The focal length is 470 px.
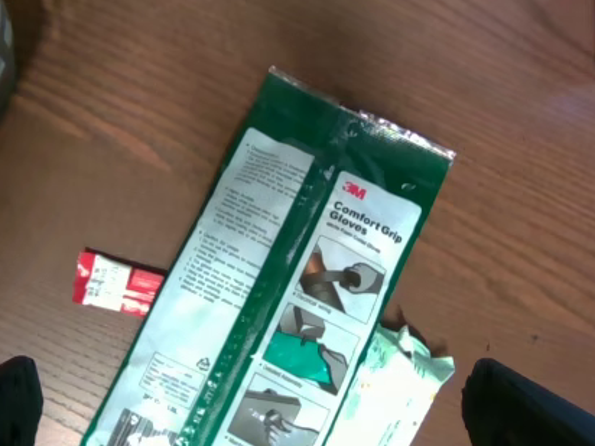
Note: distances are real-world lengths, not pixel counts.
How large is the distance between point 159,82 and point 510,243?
283 mm

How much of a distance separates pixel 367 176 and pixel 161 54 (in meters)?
0.169

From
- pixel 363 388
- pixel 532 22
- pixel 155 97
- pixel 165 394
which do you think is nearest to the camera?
pixel 165 394

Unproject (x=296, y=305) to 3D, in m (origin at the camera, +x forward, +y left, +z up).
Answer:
(0.297, 0.001, -0.052)

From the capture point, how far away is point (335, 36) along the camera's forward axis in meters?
0.356

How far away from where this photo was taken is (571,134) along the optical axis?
15.34 inches

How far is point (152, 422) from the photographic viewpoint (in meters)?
0.274

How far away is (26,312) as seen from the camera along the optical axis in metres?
0.286

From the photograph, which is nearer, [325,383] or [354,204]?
[325,383]

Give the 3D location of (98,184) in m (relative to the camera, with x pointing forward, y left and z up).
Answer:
(0.305, 0.135, 0.026)

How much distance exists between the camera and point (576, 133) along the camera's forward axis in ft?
1.282

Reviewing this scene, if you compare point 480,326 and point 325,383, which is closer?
point 325,383

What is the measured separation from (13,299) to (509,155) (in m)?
0.370

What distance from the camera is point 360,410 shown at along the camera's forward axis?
0.981 ft

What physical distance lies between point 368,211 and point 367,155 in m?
0.039

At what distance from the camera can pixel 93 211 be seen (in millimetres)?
302

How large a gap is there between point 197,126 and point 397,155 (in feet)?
0.457

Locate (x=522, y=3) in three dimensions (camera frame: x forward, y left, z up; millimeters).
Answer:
(395, -180, 178)

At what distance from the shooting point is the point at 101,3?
32.0cm

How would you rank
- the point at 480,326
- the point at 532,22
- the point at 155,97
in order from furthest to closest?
the point at 532,22, the point at 480,326, the point at 155,97

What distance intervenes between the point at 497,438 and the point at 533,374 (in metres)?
0.311

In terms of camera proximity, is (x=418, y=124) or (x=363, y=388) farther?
(x=418, y=124)

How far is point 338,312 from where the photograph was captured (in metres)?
0.299
